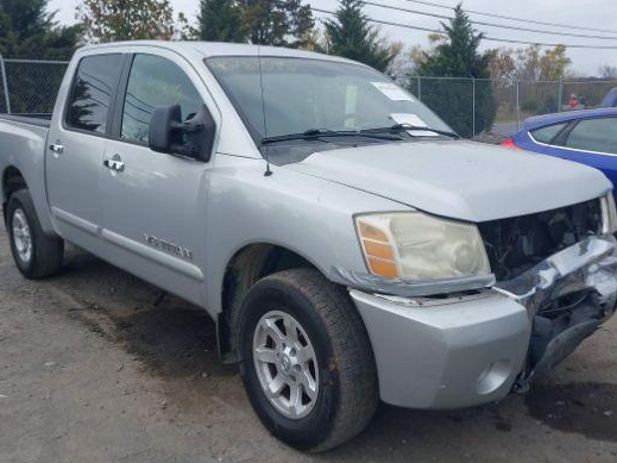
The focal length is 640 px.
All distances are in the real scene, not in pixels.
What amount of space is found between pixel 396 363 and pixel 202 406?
4.45 ft

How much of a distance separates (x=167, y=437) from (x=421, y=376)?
1.37 metres

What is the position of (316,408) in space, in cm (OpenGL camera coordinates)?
(4, -78, -280)

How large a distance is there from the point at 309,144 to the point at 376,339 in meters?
1.19

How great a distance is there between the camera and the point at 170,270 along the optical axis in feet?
12.1

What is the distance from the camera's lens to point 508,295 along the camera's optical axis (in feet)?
8.58

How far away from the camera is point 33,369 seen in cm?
390

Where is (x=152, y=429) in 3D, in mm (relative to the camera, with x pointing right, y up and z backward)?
(-784, -994, -3219)

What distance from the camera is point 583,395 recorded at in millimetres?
3521

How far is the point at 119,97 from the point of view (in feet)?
13.9

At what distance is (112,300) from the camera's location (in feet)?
16.9

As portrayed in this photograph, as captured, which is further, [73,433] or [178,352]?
[178,352]

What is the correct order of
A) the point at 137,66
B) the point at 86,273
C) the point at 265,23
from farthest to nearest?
the point at 265,23 > the point at 86,273 > the point at 137,66

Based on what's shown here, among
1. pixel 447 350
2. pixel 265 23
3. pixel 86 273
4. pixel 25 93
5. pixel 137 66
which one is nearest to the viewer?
pixel 447 350

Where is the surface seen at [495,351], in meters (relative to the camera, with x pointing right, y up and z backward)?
(0.73, -0.47, -2.51)

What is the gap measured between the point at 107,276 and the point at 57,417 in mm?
2505

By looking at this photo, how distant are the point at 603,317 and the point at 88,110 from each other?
3578mm

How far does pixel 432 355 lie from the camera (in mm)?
2445

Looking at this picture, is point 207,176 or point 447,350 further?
point 207,176

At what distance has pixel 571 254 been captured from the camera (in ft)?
10.1

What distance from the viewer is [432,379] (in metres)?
2.49

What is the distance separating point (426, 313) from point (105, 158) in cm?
256

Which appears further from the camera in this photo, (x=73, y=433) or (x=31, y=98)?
(x=31, y=98)
